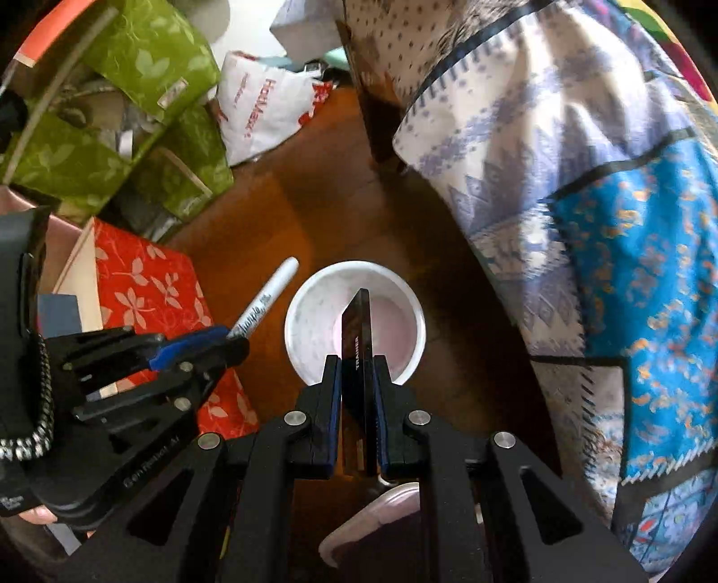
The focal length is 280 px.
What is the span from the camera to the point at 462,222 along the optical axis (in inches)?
8.01

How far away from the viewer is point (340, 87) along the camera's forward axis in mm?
663

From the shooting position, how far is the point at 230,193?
26.42 inches

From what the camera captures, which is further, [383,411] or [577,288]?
[577,288]

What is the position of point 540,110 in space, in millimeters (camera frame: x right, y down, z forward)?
(114, -112, 107)

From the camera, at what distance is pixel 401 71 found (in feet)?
0.60

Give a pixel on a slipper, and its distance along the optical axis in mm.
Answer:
[377, 520], 352 mm

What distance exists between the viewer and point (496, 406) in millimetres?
467

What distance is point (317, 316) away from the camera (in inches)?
17.91

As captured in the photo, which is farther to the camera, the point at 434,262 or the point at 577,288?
the point at 434,262

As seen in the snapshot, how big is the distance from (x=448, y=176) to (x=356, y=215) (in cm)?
42.0

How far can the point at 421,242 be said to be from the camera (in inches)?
21.63

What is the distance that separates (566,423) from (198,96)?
651mm

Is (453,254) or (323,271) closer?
(323,271)

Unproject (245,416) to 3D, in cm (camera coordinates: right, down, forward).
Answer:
(-22.2, 25.3, 52.1)

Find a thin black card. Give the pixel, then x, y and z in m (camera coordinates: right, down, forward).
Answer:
(357, 332), at (0.003, 0.015, 0.116)

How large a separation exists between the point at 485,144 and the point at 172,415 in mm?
227

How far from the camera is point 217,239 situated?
65.4cm

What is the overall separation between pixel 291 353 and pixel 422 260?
32.4 cm
